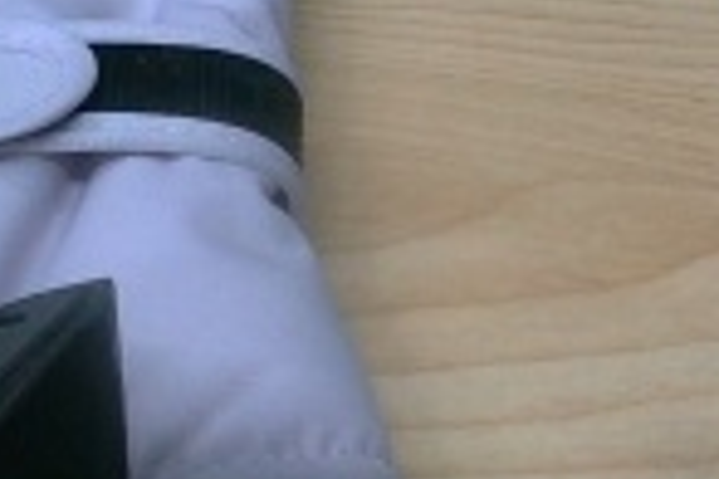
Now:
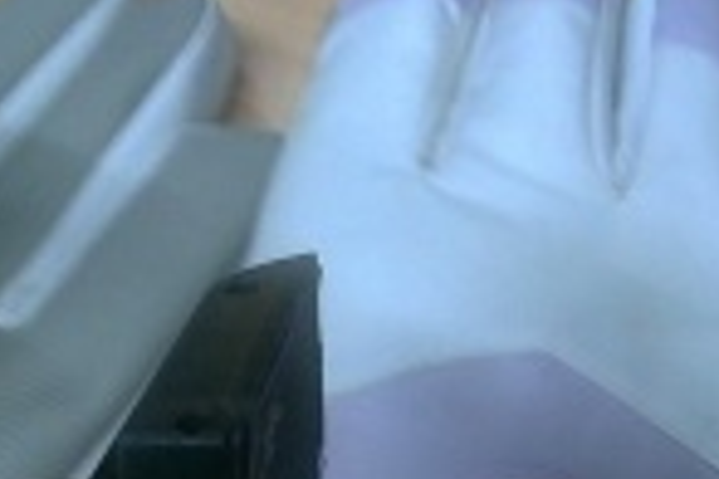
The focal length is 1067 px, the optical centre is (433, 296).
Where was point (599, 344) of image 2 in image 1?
out of view
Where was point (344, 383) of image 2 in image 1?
out of view
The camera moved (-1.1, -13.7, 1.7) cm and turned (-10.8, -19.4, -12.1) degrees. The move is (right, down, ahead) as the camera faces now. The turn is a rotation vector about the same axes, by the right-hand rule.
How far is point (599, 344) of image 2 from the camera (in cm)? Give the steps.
Match in image 1: out of view, so can't triangulate
Depth ≈ 15.3 cm
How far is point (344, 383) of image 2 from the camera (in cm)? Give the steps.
Match in image 1: out of view, so can't triangulate
Depth ≈ 15.0 cm
